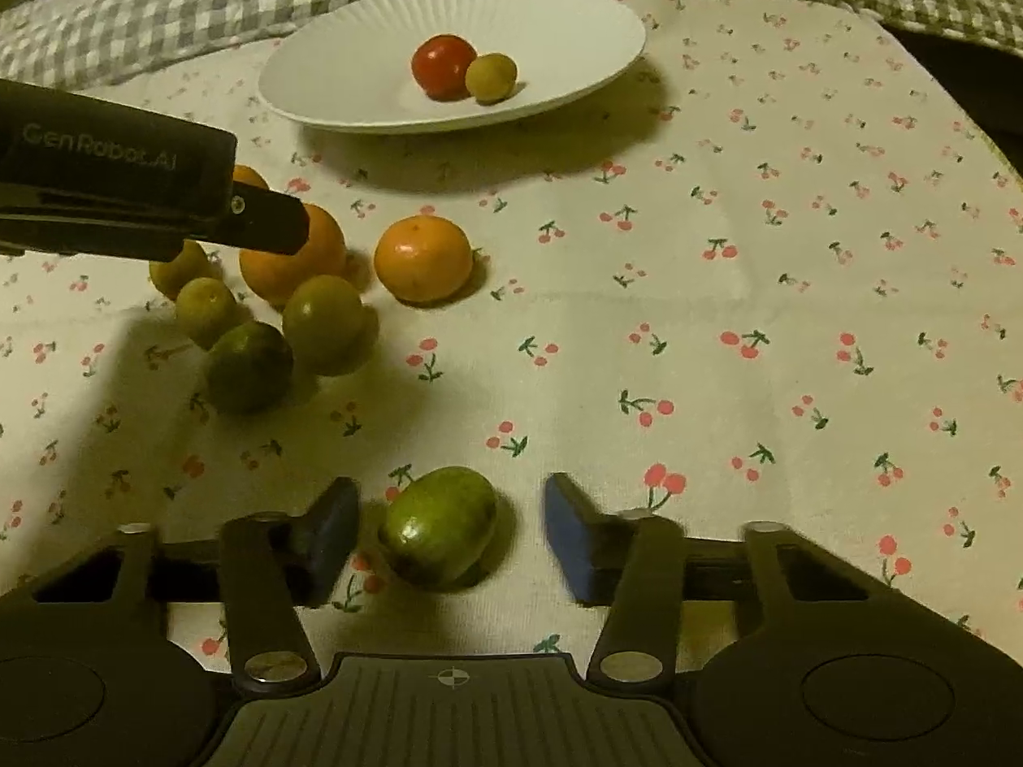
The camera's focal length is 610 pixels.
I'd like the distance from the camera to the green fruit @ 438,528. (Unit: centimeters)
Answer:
It's 14.4 cm away.
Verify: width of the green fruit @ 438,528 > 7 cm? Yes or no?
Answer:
no
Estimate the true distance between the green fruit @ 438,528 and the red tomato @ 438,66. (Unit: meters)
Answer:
About 0.254 m.
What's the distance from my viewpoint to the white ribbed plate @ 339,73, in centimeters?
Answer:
32.9 cm, roughly.
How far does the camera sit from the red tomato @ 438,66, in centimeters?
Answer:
It's roughly 30.6 cm from the lens.
